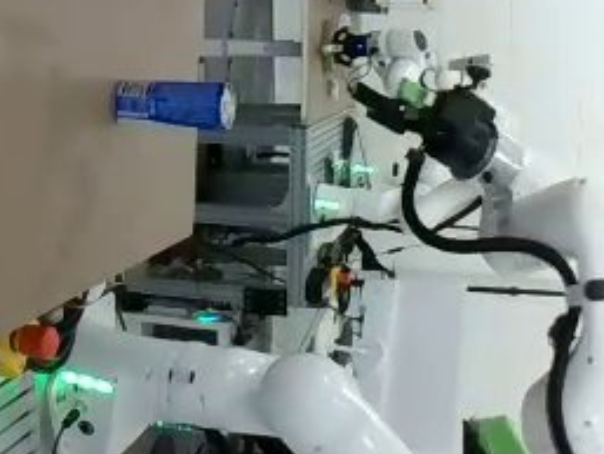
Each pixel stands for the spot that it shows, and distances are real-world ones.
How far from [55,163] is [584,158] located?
3737 millimetres

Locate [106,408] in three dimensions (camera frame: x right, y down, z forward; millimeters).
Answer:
(-250, 237, 1072)

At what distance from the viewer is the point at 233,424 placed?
105.6 centimetres

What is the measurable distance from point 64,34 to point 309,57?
1.934m

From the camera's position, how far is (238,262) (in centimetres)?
291.1

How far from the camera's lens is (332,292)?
9.902 feet

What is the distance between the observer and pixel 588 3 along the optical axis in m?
4.003

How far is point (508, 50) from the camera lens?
416.6cm

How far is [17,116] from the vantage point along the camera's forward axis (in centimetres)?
73.8

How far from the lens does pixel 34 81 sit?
2.483 feet

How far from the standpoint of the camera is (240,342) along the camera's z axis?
3.055m

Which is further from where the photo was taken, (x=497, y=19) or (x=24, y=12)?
(x=497, y=19)

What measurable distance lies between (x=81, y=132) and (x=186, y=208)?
34.8 centimetres

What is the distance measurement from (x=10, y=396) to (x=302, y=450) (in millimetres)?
361

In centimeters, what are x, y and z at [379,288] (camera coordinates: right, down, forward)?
(26.4, 20.6, 287.1)

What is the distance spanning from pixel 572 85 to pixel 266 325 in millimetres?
2115

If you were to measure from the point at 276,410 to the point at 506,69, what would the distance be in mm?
3502

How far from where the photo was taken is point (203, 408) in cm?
105.5

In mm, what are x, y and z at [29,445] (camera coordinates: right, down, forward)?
(-347, 286, 1039)
